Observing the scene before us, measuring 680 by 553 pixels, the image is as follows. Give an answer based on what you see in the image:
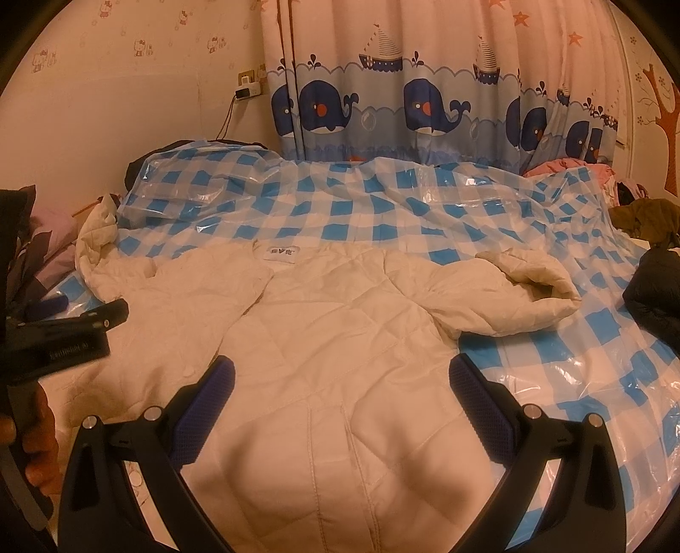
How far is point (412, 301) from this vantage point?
0.305 m

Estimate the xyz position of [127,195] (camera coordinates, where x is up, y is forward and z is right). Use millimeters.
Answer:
(252, 531, -608)

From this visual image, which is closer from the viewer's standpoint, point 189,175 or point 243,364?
point 243,364

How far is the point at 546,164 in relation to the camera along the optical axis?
2.662ft

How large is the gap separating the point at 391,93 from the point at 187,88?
0.959 m

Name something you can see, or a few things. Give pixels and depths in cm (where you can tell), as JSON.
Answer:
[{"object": "cord", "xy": [228, 118]}, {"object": "whale-print curtain", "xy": [404, 106], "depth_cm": 76.8}, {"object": "jacket", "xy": [340, 323], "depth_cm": 29.5}, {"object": "sheet", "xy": [382, 204], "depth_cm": 63.3}, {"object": "dark garment", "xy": [655, 289]}]

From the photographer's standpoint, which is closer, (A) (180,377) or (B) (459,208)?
(A) (180,377)

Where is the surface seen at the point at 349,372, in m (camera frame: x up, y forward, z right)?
(-0.081, 0.233, 0.008)

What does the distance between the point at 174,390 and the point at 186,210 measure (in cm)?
57.2

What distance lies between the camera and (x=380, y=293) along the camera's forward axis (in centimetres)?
33.1

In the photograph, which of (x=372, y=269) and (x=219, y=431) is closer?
(x=219, y=431)

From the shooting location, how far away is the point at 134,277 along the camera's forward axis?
0.381 m

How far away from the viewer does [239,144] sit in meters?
0.735

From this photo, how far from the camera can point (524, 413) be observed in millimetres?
62

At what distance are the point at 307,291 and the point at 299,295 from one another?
0.013m

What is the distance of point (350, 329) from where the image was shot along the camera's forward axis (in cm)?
28.6

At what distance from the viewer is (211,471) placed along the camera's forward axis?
0.147m

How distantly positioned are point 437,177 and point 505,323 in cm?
51.8
